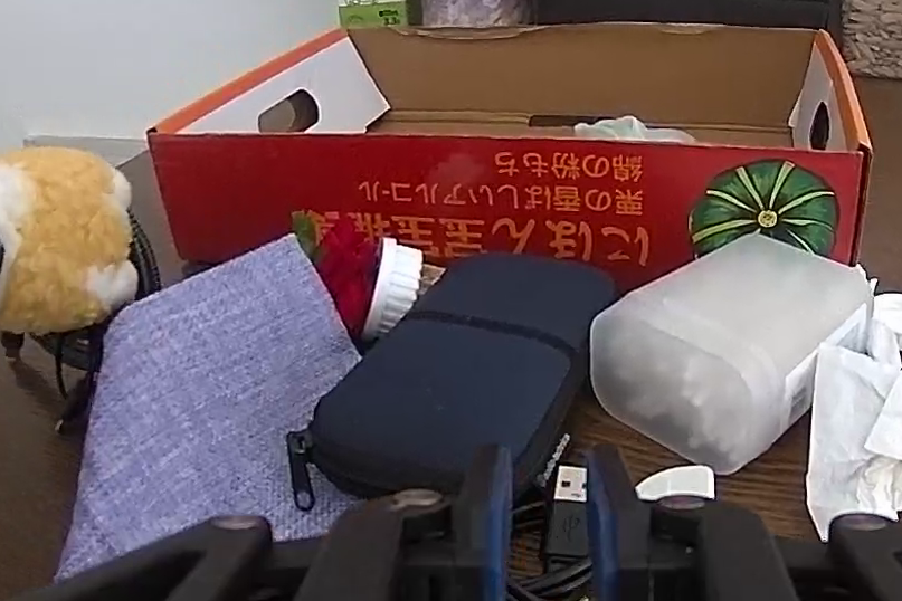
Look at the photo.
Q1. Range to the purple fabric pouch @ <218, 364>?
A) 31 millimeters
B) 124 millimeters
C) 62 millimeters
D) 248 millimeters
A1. D

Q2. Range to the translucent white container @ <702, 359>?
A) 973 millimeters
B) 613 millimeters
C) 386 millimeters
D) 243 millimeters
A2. D

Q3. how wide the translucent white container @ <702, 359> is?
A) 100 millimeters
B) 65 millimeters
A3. B

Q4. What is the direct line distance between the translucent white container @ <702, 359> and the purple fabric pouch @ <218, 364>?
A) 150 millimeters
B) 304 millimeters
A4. A

